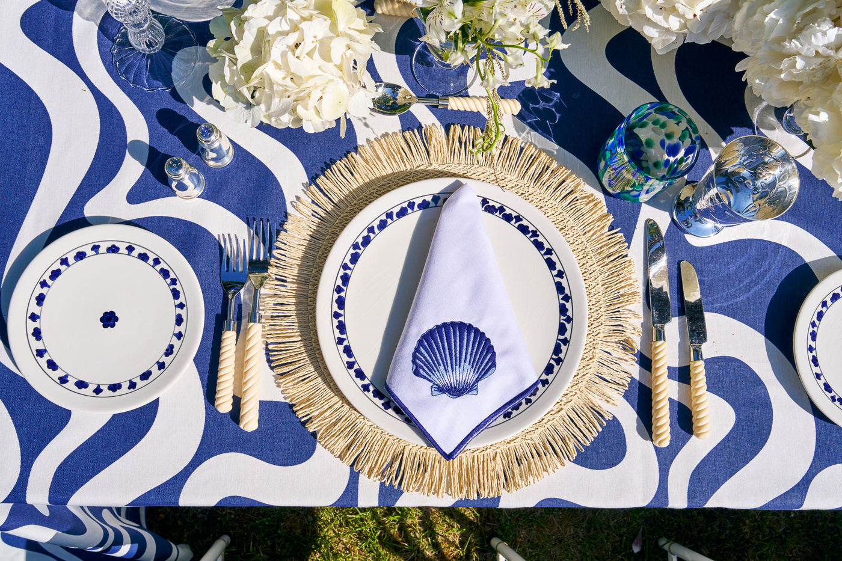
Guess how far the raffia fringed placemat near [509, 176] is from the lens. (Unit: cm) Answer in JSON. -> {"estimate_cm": 60.8}
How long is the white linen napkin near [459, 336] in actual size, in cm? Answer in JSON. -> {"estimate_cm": 25.8}
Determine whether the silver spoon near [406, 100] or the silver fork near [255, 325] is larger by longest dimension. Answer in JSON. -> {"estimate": "silver fork"}
